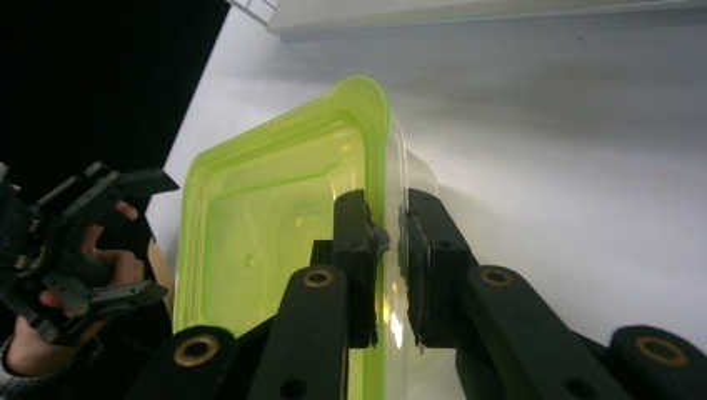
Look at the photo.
[request] Need to know the nearer one: the spot at (149, 202) or the spot at (587, 164). Reply in plain English.
[reply] Out of the spot at (149, 202) and the spot at (587, 164), closest to the camera is the spot at (587, 164).
[request] From this vantage point, how far off is the spot at (667, 55)? (Unit: inches) Reply in plain English.
[reply] From the lens, the spot at (667, 55) is about 4.3 inches away.
[request] I'm trying to tell which is farther from the camera, the spot at (531, 202) or the spot at (330, 327). Reply in plain English.
[reply] Looking at the spot at (531, 202) and the spot at (330, 327), the one further back is the spot at (531, 202).
[request] The spot at (662, 75) — depth? (Unit: inches) Reply in plain English.
[reply] From the viewpoint of this photo, the spot at (662, 75) is 4.3 inches away.
[request] Compute the depth of the spot at (531, 199) in camera coordinates. (Unit: inches) Reply in plain English.
[reply] The camera sees the spot at (531, 199) at a depth of 5.1 inches.
[request] Estimate how far the spot at (330, 327) lies from the spot at (662, 75) in the physical scene. (Unit: inches) Reply in plain English.
[reply] The actual distance between the spot at (662, 75) and the spot at (330, 327) is close to 4.9 inches.
